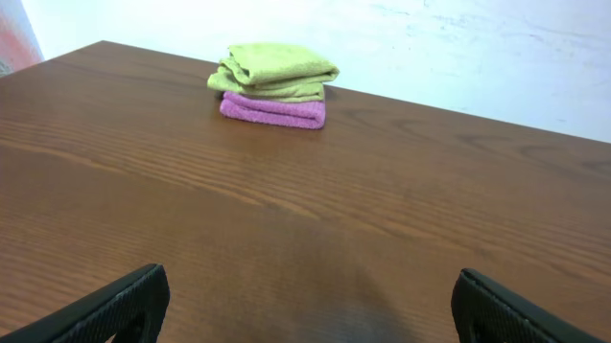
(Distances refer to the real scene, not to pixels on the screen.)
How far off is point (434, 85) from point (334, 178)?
0.35m

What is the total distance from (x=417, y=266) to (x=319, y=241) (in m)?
0.10

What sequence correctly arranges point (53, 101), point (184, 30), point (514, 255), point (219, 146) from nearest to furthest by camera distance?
point (514, 255) < point (219, 146) < point (53, 101) < point (184, 30)

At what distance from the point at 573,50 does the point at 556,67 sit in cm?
3.2

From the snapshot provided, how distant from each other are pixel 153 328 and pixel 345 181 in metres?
0.30

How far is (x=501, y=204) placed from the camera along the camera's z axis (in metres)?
0.38

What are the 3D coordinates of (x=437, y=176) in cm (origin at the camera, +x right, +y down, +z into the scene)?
(17.4, 0.7, 40.7)

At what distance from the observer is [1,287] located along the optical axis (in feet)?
0.76

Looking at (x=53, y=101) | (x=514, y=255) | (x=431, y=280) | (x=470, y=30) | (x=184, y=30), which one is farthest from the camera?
(x=184, y=30)

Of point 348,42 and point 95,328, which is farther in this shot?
point 348,42

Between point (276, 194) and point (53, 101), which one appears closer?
point (276, 194)

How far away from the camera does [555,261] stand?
31.5cm

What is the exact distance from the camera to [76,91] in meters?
0.47

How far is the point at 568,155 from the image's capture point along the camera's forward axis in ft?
1.64

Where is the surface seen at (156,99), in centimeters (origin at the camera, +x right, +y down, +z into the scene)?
(-23.1, -11.2, 48.3)

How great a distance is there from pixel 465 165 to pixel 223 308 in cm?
37.1

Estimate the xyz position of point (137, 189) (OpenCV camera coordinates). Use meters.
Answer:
(-0.176, 0.019, 0.327)

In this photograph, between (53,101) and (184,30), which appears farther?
(184,30)

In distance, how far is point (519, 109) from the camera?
0.59 m

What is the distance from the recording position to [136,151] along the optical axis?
37.5 cm

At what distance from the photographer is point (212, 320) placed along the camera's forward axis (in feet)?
0.76

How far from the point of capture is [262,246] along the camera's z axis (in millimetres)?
288

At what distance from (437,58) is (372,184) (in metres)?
0.34
